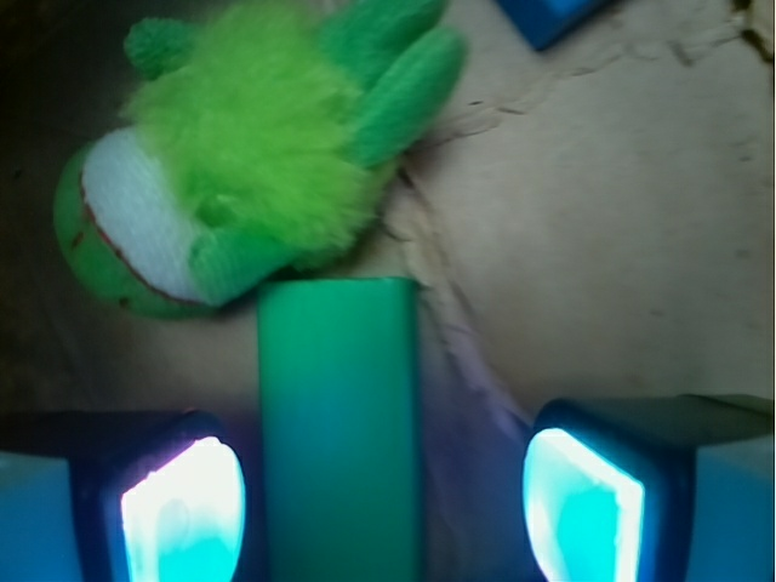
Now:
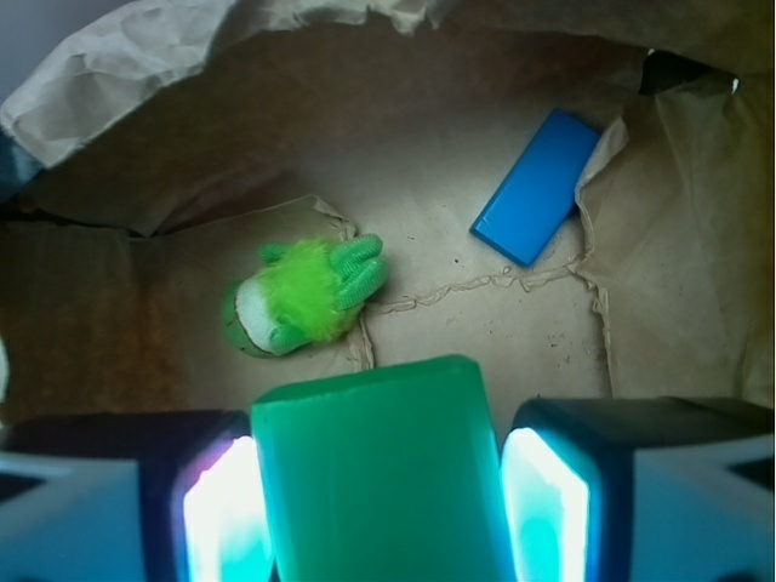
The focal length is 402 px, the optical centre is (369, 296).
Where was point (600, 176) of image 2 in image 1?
out of view
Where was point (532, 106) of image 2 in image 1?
out of view
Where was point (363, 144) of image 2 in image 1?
out of view
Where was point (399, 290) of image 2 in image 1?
[461, 93]
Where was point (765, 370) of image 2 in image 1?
out of view
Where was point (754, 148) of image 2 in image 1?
out of view
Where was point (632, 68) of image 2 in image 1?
out of view
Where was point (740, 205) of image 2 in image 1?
out of view
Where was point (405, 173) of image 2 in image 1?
out of view
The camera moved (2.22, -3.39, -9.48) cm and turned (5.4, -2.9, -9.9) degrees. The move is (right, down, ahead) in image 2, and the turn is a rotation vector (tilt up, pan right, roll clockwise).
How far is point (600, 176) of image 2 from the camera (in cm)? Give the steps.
Same point in image 1: out of view, so can't triangulate
Depth ≈ 17.4 cm
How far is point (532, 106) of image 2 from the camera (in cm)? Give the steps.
Same point in image 1: out of view, so can't triangulate
Depth ≈ 18.8 cm
